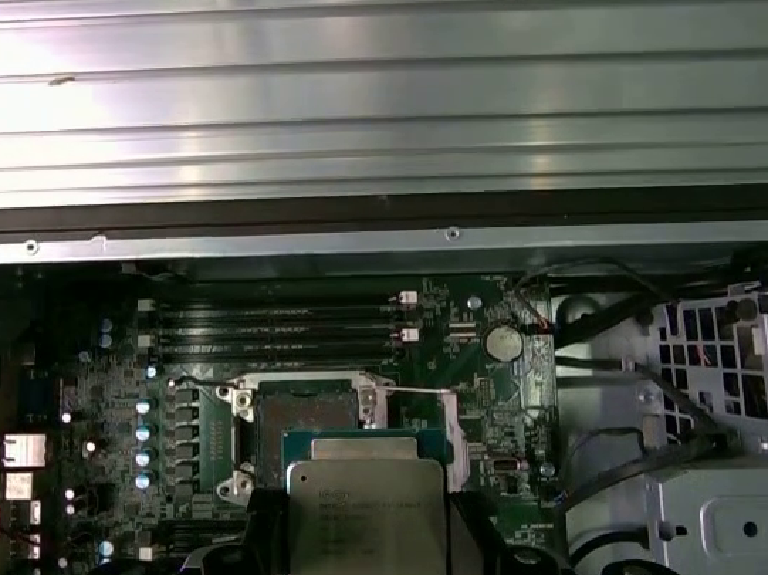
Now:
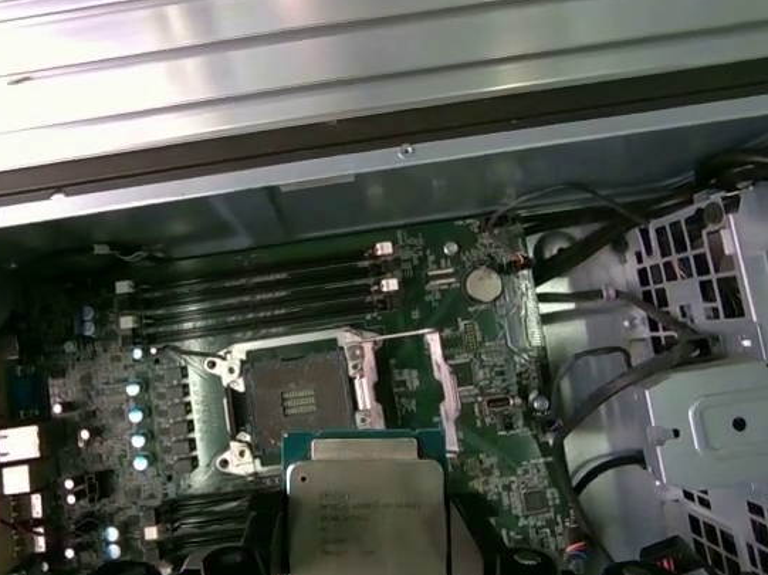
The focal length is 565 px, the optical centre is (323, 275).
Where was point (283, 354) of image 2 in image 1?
[295, 389]
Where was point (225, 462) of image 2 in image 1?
[225, 489]
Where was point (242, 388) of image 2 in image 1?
[251, 418]
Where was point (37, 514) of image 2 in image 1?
[35, 521]
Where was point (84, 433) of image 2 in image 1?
[90, 445]
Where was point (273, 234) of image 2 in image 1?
[299, 271]
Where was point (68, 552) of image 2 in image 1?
[61, 562]
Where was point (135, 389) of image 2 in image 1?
[145, 407]
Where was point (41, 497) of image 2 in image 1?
[41, 504]
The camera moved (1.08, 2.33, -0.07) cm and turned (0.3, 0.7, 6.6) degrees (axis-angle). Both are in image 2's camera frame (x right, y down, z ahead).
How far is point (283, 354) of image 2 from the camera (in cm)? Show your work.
In image 1: (295, 389)
Lens distortion: small
Corrected for the turn = (295, 389) rotated by (-0.3, -0.7, -6.6) degrees = (302, 395)
Disparity in y = 395 − 354 = 41 px
Pixels from centre = 395 − 275 = 120 px
Depth = (focal length × move down − pixels from centre × move ahead) ÷ disparity = (565 × 2.33 − 120 × (-0.07)) ÷ 41 = (1316.45 − (-8.4)) ÷ 41 = 1324.85 ÷ 41 = 32.3 cm
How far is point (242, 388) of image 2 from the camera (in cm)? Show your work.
In image 1: (251, 418)
Lens distortion: small
Corrected for the turn = (251, 418) rotated by (-0.3, -0.7, -6.6) degrees = (261, 429)
Disparity in y = 429 − 388 = 41 px
Pixels from centre = 429 − 275 = 154 px
Depth = (focal length × move down − pixels from centre × move ahead) ÷ disparity = (565 × 2.33 − 154 × (-0.07)) ÷ 41 = (1316.45 − (-10.78)) ÷ 41 = 1327.23 ÷ 41 = 32.4 cm
